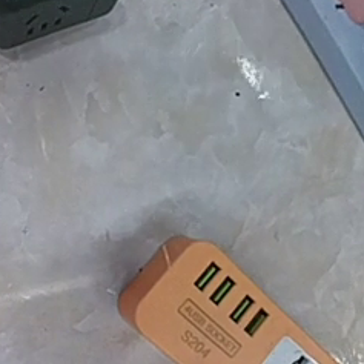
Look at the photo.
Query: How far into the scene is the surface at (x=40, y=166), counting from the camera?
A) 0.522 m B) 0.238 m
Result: B
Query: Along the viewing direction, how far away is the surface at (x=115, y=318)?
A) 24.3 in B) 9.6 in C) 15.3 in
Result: B
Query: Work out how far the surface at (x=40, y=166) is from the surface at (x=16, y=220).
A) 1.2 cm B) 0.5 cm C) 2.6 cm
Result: C
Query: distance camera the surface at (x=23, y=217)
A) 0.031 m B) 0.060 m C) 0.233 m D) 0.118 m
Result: C
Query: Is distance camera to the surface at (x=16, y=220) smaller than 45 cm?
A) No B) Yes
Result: B
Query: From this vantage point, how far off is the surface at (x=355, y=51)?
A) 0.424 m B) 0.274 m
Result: B
